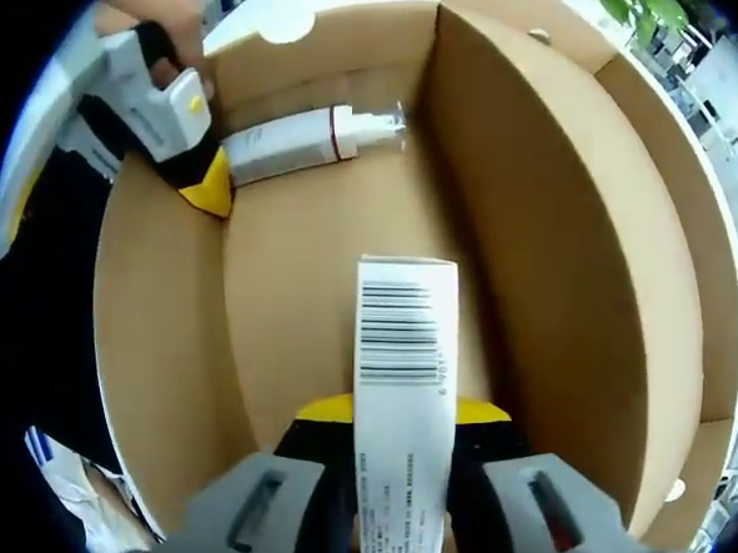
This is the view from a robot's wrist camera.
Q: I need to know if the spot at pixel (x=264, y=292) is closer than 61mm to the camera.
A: no
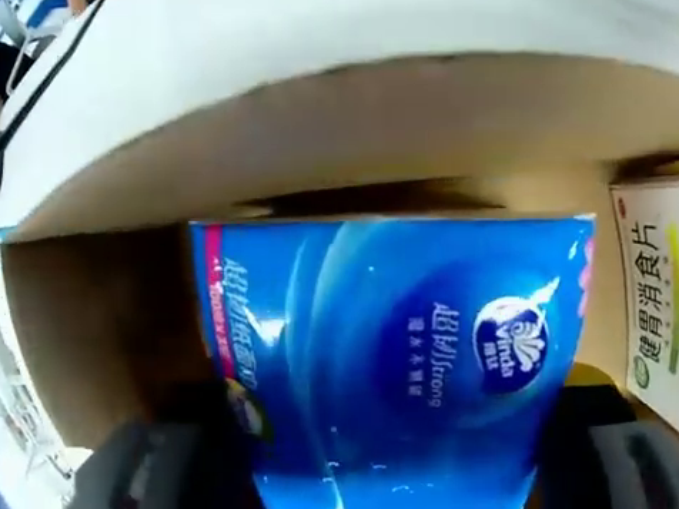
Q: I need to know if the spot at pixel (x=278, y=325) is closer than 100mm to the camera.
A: yes
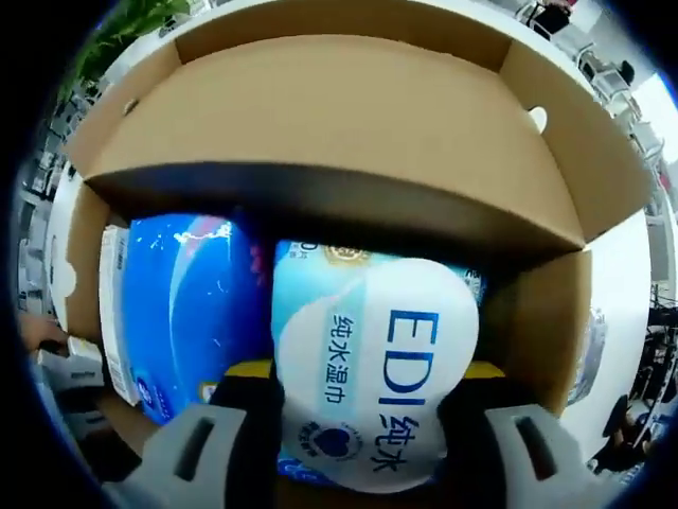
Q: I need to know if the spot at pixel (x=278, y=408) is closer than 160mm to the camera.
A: yes
